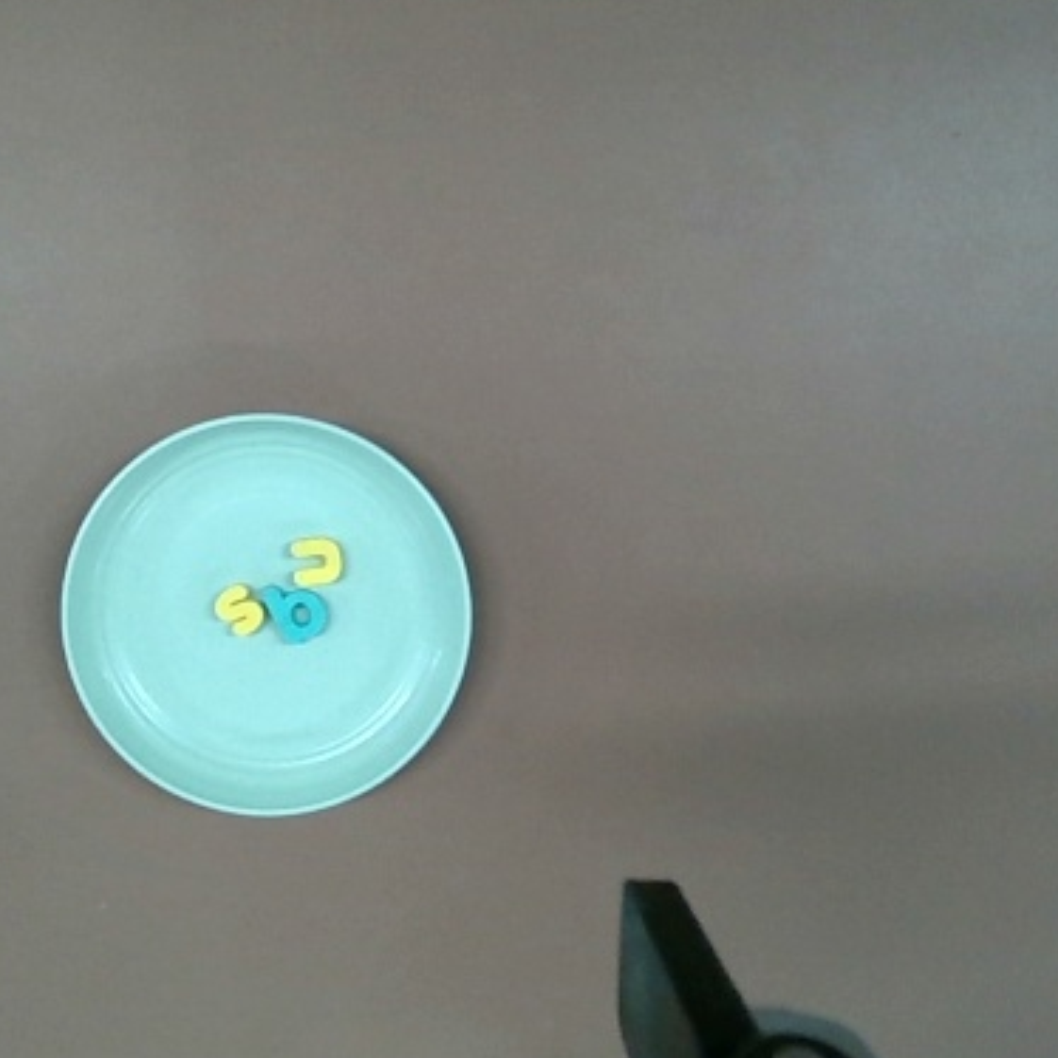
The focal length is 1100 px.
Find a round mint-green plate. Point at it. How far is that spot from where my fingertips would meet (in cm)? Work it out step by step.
Where the fingertips would meet: pixel (308, 903), depth ≈ 16.4 cm
Round mint-green plate: pixel (256, 725), depth ≈ 55.9 cm
Forward = object depth − fingertip depth = 55.9 − 16.4 = 39.5 cm
Right of the fingertips ≈ -5.3 cm
Down from the fingertips ≈ 5.3 cm
Straight-line distance = √(forward² + right² + down²) = √(39.5² + (-5.3)² + 5.3²) = 40.2 cm
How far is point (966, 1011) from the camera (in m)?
0.579
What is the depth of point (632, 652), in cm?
56.0
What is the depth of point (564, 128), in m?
0.533
